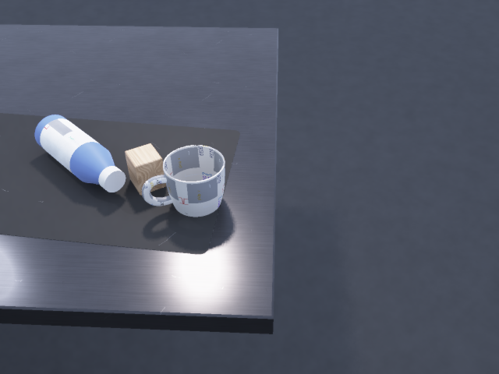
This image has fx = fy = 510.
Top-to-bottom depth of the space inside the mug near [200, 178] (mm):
54
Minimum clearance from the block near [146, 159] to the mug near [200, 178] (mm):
14
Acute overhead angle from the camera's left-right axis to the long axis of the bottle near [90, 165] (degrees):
45
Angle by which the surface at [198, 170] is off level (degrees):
82
